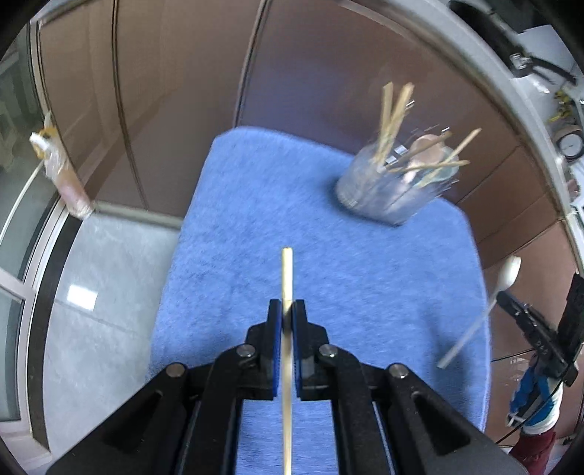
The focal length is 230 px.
In this image, the depth of point 434,299 is roughly 12in.
The real-world distance between point 374,199 and point 404,120 is approximately 7in.
Point 364,280 is at a depth of 11in.
Point 298,220 has a depth from the camera of 12in.
The estimated distance from point 298,220 to point 364,280 is 5in.
From the look of it, point 374,199 is 12in from the camera.
Seen from the camera, of point 404,120 and point 201,68 the further one is point 404,120.
Measured from the camera, point 368,187 is 11in away.
